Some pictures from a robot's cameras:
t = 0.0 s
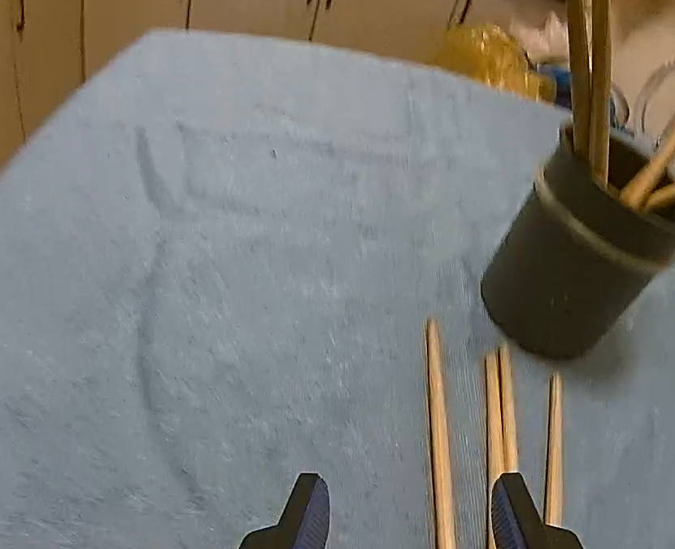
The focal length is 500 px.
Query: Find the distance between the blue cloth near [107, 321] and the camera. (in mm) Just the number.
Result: 206
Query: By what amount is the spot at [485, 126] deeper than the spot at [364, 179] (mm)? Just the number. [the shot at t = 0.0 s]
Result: 109
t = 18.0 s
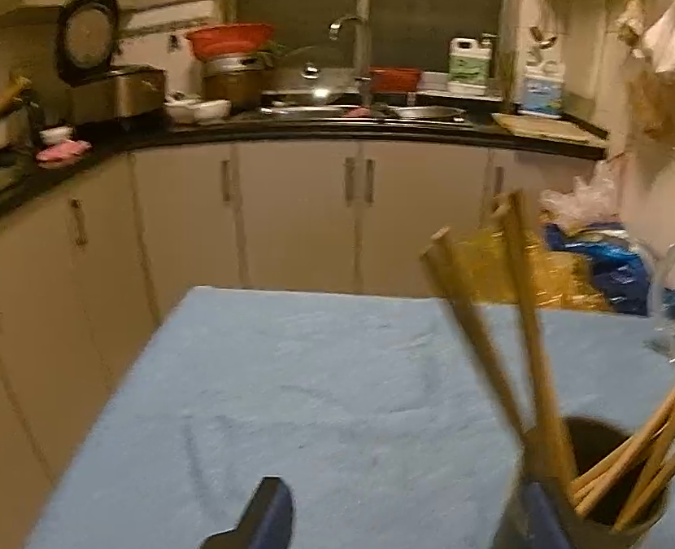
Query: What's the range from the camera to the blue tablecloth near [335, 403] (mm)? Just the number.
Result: 403
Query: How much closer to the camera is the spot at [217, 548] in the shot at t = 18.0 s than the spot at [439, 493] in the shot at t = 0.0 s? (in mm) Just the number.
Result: 89
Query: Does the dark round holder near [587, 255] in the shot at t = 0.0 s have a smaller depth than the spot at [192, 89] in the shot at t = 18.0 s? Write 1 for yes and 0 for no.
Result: 1
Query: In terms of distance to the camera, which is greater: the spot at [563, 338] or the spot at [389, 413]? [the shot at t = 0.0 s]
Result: spot at [563, 338]
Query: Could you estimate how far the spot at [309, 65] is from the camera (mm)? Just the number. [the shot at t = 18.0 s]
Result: 1818
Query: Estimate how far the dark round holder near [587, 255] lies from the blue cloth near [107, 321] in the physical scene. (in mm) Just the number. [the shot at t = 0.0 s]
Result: 212
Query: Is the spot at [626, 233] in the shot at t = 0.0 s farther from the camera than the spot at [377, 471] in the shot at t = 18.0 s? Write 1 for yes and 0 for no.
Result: 0
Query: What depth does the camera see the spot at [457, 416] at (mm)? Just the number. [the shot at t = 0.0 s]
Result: 202
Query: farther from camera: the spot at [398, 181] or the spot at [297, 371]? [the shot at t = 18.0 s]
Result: spot at [398, 181]
